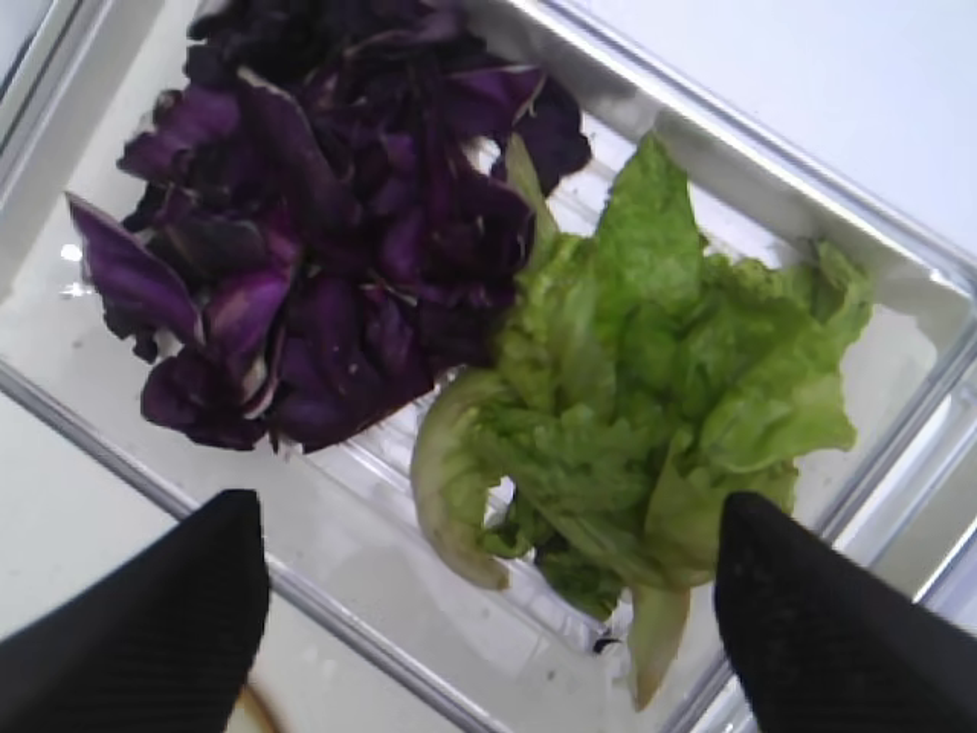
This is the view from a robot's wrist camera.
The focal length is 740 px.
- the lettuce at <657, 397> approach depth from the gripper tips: 2 in
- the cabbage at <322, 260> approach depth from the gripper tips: 3 in
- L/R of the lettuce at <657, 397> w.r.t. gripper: right
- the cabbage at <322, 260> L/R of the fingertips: left
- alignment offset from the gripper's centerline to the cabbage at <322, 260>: left: 2 in, then up: 1 in
